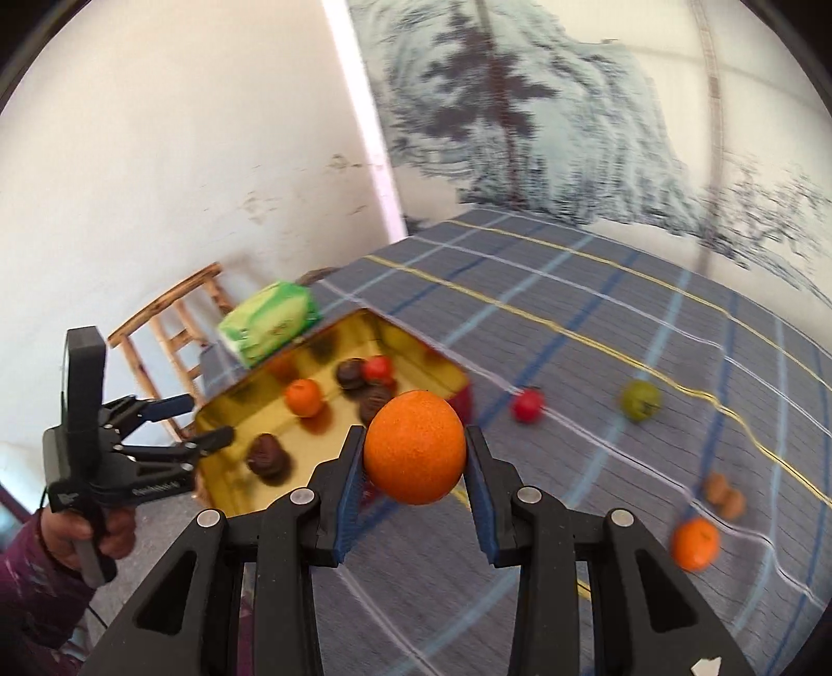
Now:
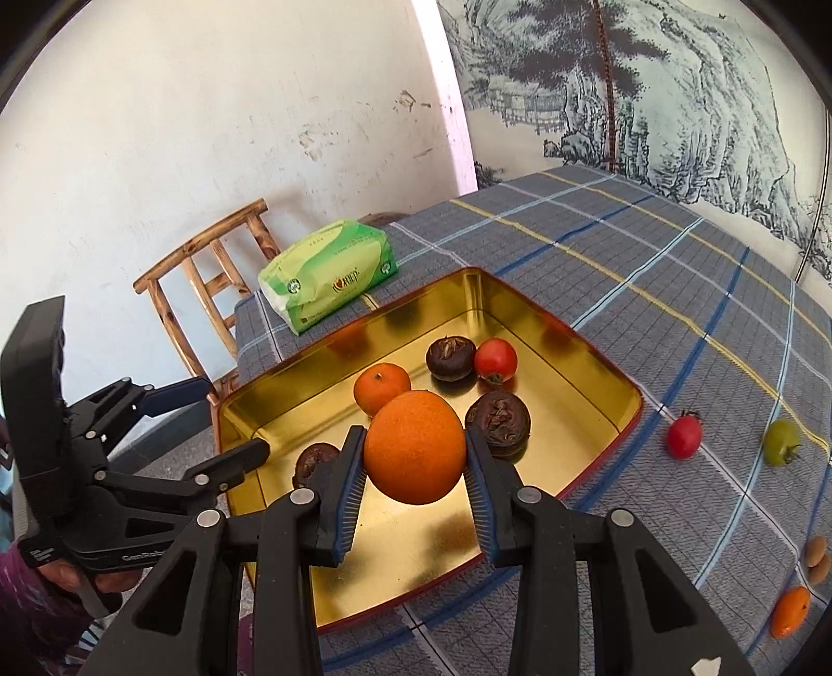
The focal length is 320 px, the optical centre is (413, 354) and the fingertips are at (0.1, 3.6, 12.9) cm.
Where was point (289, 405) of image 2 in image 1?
[244, 416]
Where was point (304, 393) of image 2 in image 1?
[254, 407]
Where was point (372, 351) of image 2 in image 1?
[299, 374]
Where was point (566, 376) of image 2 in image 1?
[437, 378]
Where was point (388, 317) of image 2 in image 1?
[310, 350]
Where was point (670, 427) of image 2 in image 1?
[517, 401]
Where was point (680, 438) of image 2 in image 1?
[522, 407]
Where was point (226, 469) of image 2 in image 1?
[206, 441]
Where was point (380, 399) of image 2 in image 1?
[300, 402]
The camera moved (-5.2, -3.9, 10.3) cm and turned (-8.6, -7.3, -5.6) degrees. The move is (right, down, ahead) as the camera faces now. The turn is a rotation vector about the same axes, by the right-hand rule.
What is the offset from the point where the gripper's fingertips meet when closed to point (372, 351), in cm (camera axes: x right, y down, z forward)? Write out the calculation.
Match in image 1: (299, 374)
Lens distortion: small
Corrected for the turn = (299, 374) rotated by (8.6, 7.3, 5.6) degrees = (344, 317)
Shift in y = 317 − 351 = -34 px
Pixels from centre = 317 − 354 = -37 px
Depth = (focal length × move down − pixels from centre × move ahead) / shift = (320 × (-3.9) − (-37) × 10.3) / (-34) = (-1248 − (-381.1)) / (-34) = -866.9 / (-34) = 25.5 cm
Right of the camera = (x − centre x) × depth / focal length = (372 − 413) × 25.5 / 320 = -3.3 cm
Down from the camera = (y − centre y) × depth / focal length = (351 − 354) × 25.5 / 320 = -0.2 cm
From the fingertips = (right, down, depth) − fingertips = (-3.3, -0.2, 25.5) − (0.1, 3.6, 12.9) = (-3.4, -3.8, 12.6) cm
Would closing now pinch that exact spot? no
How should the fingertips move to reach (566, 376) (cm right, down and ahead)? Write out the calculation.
Match in image 1: (437, 378)
Lens distortion: too large to triangulate
Depth by eye ≈ 21.4 cm
Right of the camera ≈ 11.1 cm
Down from the camera ≈ 1.7 cm
From the fingertips = (right, down, depth) − fingertips = (11.1, 1.7, 21.4) − (0.1, 3.6, 12.9) = (11.0, -1.9, 8.5) cm
Would closing now pinch that exact spot? no
